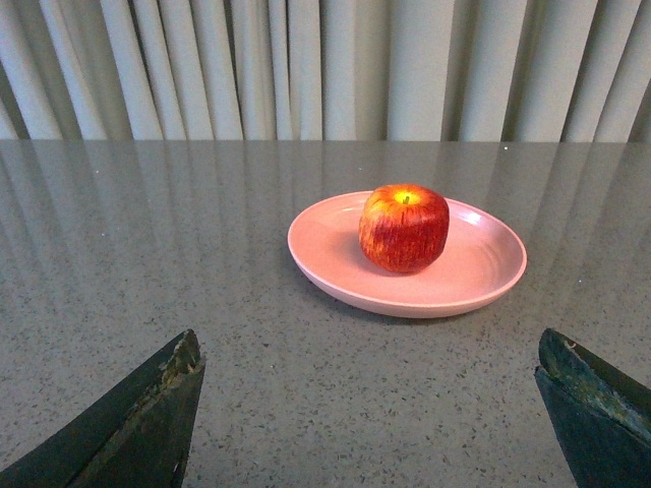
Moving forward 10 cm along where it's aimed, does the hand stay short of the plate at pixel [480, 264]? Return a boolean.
true
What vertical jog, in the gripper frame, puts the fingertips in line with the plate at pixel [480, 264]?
down 11.3 cm
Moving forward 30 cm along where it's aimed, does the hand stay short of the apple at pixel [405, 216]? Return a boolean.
false
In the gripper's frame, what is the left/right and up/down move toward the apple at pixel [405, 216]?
right 4.9 cm, down 5.7 cm
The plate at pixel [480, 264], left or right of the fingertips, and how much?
right 12.3 cm
